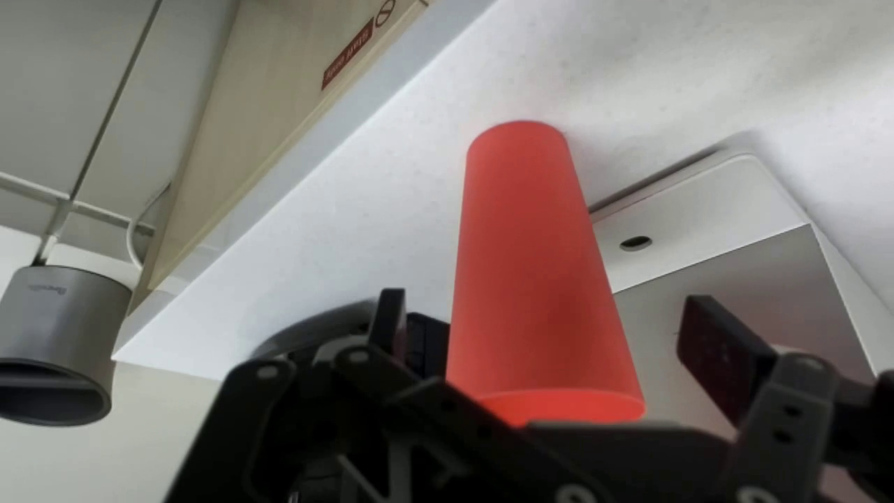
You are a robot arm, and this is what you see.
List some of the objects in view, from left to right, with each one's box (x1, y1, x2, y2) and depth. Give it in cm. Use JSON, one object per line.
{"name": "gray metal cylinder", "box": [0, 266, 131, 426], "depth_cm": 65.2}
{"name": "red cup", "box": [447, 122, 645, 425], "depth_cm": 19.5}

